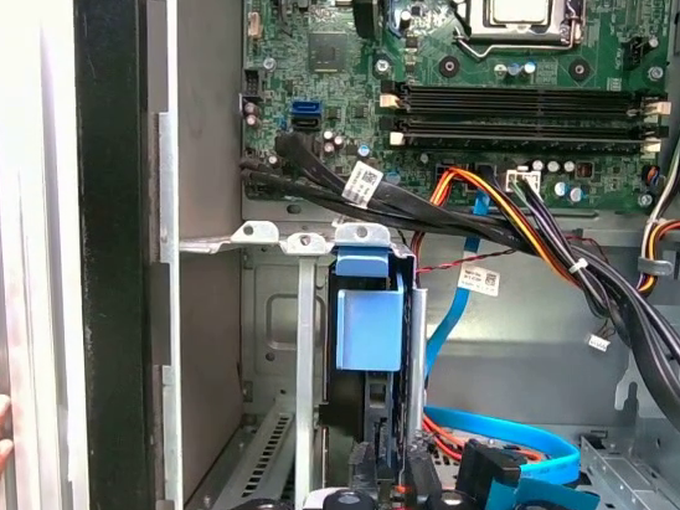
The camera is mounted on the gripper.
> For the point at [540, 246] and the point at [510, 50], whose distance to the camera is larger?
The point at [510, 50] is farther.
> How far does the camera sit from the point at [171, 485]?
I'd say 16 centimetres.
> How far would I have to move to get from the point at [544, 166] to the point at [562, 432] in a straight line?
Straight line: 17 centimetres.
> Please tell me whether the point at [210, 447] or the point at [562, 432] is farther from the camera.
Looks like the point at [562, 432].
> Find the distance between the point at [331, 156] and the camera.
I'd say 29 centimetres.
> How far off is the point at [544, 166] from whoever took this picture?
28 centimetres from the camera.
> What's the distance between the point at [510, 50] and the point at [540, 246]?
~12 centimetres
